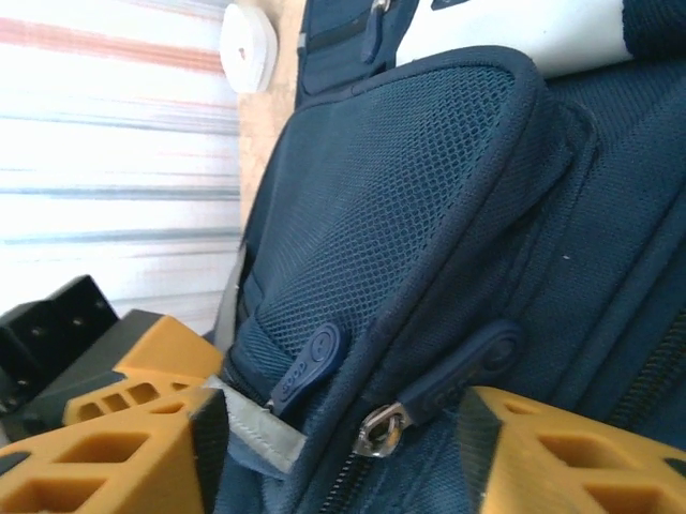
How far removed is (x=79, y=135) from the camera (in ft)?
2.094

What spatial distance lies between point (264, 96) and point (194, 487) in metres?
0.566

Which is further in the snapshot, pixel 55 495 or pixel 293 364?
pixel 293 364

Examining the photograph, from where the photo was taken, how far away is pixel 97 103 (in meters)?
0.643

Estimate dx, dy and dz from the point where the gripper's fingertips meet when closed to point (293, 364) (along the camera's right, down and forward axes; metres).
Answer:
(-0.014, -0.004, 0.022)

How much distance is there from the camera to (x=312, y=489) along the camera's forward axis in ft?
0.355

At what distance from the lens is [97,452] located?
2.81 inches

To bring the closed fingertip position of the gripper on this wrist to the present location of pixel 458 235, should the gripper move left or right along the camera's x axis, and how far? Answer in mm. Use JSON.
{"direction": "right", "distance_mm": 25}

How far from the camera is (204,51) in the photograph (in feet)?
2.316

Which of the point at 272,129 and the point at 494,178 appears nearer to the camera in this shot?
the point at 494,178

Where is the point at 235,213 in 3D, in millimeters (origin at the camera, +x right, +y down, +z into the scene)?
(-192, -75, 770)

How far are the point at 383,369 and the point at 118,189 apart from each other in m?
0.694

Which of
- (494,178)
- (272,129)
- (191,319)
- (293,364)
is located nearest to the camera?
(494,178)

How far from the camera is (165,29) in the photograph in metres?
0.674

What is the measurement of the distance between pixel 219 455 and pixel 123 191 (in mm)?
685

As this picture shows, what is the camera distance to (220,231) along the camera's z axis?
0.762 m

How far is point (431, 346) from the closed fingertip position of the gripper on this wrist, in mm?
25

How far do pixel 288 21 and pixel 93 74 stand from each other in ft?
1.144

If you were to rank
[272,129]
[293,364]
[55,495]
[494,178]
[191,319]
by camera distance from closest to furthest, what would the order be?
[55,495] < [494,178] < [293,364] < [272,129] < [191,319]

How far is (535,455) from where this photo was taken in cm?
6.3

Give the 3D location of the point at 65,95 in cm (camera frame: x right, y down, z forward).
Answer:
(-40.9, -23.6, 62.3)

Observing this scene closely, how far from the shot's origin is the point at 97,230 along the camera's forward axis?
0.666 metres

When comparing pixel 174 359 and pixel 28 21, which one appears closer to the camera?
pixel 174 359

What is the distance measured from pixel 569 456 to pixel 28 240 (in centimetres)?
75.0

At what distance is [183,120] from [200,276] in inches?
10.65

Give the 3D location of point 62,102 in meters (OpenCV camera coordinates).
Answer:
(-0.413, -0.227, 0.622)

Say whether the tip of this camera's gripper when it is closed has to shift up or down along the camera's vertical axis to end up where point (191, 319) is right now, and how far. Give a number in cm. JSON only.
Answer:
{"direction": "down", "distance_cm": 8.4}
